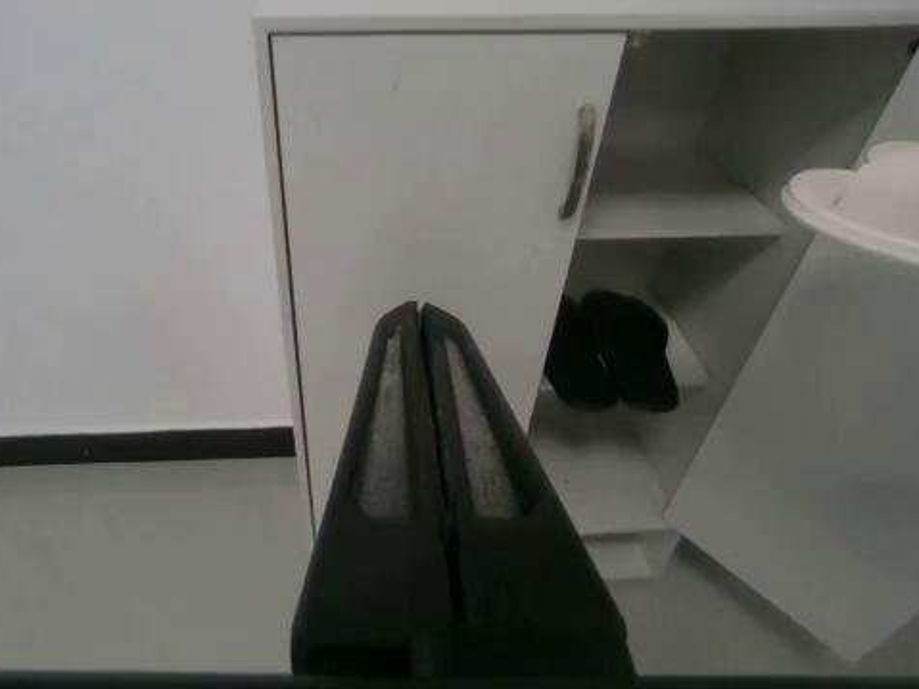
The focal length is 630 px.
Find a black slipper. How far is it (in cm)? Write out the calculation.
Pixel: (632, 332)
Endpoints: (604, 361), (667, 337)
Apparent size = √((667 - 604)² + (361 - 337)²) = 67 px
Real size ≈ 9.1 cm
Distance from the camera = focal length × real size / apparent size = 630 × 9.1 / 67 = 85.6 cm
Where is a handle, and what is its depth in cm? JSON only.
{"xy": [586, 110], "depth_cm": 47.8}
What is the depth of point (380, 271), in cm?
56.0
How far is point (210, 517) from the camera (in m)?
1.075
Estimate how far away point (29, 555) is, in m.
1.017
